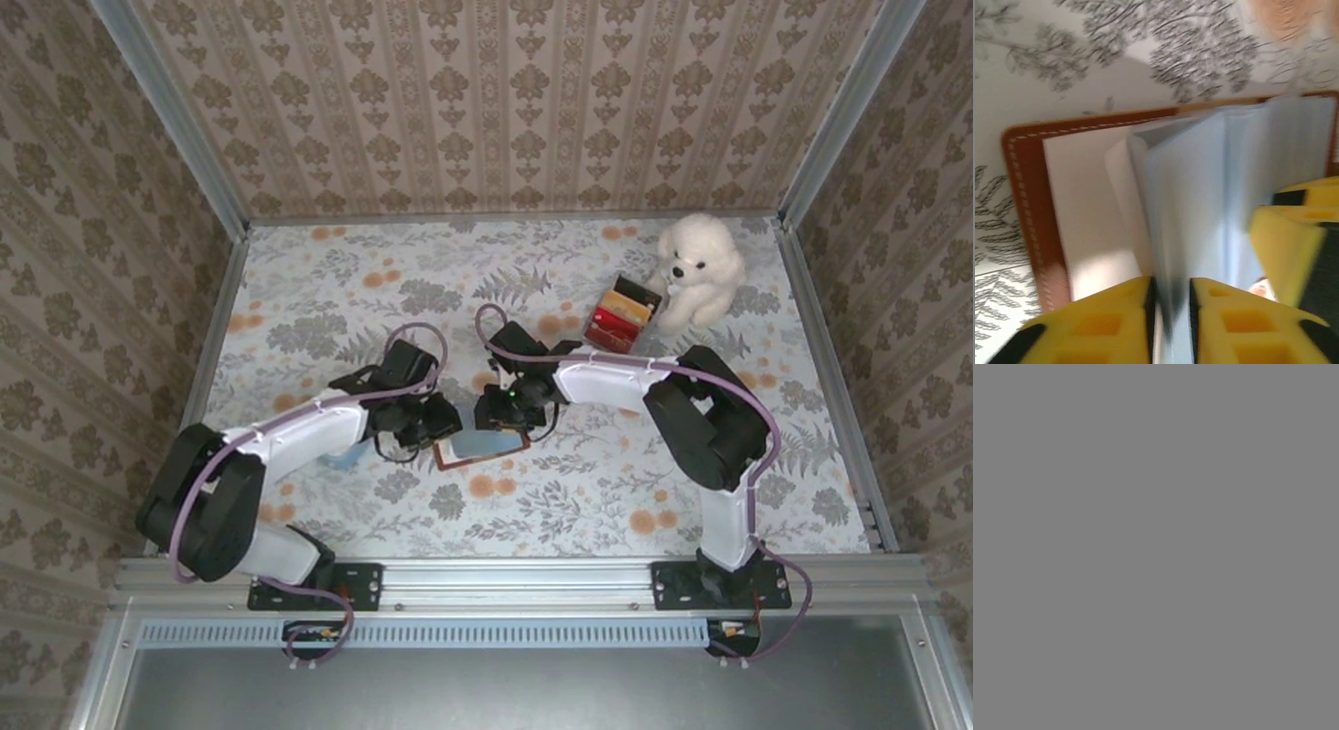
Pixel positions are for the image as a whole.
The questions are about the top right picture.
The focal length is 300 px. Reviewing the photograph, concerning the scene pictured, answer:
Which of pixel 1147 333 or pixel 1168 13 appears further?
pixel 1168 13

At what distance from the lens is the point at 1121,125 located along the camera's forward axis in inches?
4.01

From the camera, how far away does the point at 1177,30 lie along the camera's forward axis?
10.4 centimetres

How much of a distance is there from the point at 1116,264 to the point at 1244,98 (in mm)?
87

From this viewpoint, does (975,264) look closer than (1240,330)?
No

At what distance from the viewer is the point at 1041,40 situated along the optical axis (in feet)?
0.286

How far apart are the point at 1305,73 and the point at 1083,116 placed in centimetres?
10.7

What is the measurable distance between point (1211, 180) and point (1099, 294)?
6.1cm

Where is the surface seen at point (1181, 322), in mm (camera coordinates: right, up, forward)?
(8, -49, 103)

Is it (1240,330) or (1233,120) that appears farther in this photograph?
(1233,120)

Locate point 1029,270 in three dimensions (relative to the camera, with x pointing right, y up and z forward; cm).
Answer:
(-4.6, -3.2, 10.8)

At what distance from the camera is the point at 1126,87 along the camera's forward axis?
10.3cm

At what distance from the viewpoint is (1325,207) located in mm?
105

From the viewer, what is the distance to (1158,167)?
0.101 m

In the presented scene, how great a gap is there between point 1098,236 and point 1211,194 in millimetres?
47

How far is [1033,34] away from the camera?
8.6 centimetres

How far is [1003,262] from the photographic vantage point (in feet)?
0.338
